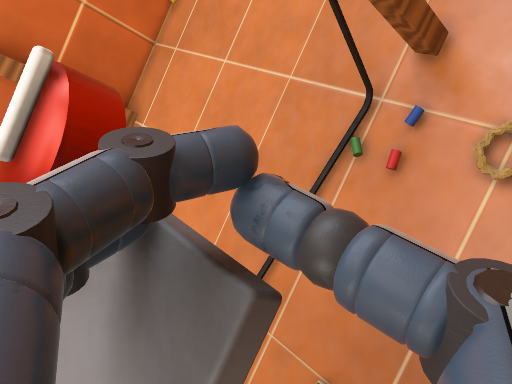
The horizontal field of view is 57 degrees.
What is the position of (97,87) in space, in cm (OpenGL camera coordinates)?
(-5.2, 3.4, -15.4)

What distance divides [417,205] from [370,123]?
22.8 centimetres

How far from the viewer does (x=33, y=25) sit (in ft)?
4.910

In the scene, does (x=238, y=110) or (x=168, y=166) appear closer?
(x=168, y=166)

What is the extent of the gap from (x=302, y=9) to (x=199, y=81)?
420 millimetres

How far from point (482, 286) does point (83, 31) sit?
5.706ft

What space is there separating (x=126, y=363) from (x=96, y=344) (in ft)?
0.053

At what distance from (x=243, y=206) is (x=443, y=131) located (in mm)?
920

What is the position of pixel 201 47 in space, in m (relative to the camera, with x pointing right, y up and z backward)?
(-0.184, 0.487, -1.574)

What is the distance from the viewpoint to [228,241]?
126.3cm

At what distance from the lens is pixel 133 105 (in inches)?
70.02

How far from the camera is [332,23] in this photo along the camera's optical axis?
3.964 ft

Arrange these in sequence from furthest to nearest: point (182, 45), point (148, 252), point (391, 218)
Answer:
point (182, 45) → point (391, 218) → point (148, 252)

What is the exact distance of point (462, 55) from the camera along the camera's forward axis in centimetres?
95.1

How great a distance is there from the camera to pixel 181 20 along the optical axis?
170.0 cm

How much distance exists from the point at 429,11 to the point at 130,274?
94.6cm

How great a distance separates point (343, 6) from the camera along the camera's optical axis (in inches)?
47.15

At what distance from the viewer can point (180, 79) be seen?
1.610 metres

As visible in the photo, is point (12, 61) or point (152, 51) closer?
point (12, 61)

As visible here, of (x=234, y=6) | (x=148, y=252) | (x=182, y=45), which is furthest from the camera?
(x=182, y=45)

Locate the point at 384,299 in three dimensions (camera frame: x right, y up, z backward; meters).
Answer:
(0.024, -0.020, -0.088)

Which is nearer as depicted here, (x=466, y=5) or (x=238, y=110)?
(x=466, y=5)

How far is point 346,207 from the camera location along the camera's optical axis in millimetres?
1044
